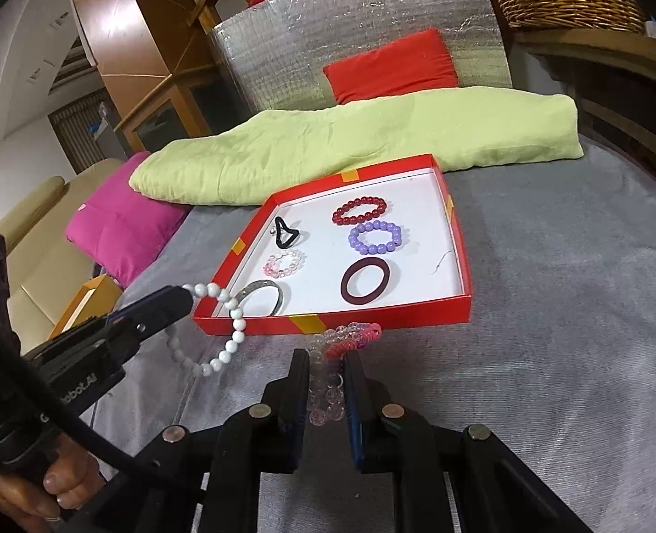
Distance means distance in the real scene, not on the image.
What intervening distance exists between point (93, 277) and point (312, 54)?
987 mm

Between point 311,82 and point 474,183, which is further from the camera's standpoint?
point 311,82

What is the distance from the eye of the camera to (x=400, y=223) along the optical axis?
302mm

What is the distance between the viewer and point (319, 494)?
0.430 feet

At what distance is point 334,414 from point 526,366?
13.3 centimetres

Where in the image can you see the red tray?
[423, 313]

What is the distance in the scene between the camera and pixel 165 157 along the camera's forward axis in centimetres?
52.6

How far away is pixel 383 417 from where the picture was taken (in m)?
0.075

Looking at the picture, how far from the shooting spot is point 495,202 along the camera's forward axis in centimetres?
28.4

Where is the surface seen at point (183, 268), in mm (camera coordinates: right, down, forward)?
(-247, 1, 438)

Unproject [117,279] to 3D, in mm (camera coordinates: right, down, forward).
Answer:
(-468, 22, 501)

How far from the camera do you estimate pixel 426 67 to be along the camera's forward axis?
64.6 cm

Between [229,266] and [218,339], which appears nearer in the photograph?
[218,339]

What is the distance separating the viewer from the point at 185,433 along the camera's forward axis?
63mm

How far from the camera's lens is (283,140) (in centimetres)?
48.2

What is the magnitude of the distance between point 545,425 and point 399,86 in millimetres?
873

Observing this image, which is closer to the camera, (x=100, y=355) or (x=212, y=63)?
(x=100, y=355)

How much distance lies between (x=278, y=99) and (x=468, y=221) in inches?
37.29
